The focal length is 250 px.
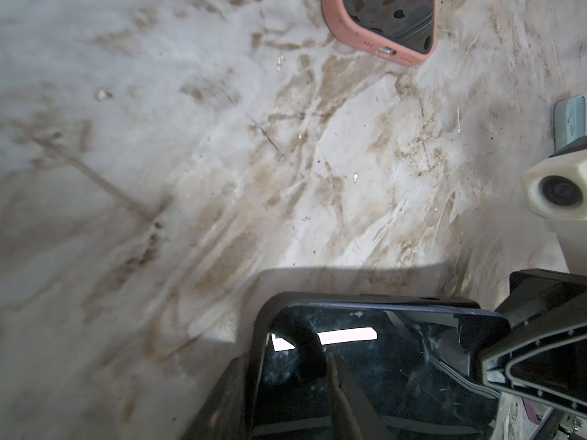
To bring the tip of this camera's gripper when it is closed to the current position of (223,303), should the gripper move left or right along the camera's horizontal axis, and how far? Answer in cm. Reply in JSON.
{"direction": "left", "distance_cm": 2.3}

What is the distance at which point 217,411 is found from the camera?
65 millimetres

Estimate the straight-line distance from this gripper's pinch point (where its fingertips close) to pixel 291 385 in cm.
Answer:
0.5

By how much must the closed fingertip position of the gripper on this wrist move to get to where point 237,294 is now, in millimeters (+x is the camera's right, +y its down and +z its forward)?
(-18, -28, 2)

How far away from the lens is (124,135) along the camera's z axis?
0.244 feet

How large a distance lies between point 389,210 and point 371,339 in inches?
2.64

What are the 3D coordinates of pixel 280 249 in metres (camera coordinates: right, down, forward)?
(-0.006, 0.012, 0.104)

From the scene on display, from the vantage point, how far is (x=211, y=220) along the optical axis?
8.9 cm

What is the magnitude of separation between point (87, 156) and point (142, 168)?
0.014 metres

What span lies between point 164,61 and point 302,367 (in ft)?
0.367

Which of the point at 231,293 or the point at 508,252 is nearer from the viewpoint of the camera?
the point at 231,293

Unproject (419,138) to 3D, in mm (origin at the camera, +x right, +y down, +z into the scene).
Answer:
(77, -47, 157)

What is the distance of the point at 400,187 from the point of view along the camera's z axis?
0.482ft

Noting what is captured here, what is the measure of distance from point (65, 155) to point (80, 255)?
0.026 m

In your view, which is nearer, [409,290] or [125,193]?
[125,193]

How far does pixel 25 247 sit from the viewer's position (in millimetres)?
63

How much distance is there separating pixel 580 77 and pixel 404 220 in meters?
0.415

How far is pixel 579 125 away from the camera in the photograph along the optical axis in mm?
309

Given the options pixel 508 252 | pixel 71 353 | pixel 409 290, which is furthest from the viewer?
pixel 508 252

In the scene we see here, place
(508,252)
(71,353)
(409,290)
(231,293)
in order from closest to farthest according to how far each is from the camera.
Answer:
(71,353) → (231,293) → (409,290) → (508,252)

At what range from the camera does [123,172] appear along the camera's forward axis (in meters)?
0.074

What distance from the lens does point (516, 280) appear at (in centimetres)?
18.5

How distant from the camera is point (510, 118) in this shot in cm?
22.9

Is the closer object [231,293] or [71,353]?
[71,353]

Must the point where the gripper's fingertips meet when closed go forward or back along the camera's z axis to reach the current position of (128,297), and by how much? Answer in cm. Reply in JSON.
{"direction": "back", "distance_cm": 1.7}

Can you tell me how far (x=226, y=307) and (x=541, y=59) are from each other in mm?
379

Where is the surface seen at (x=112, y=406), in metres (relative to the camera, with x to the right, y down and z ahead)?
(-0.056, 0.054, 0.072)
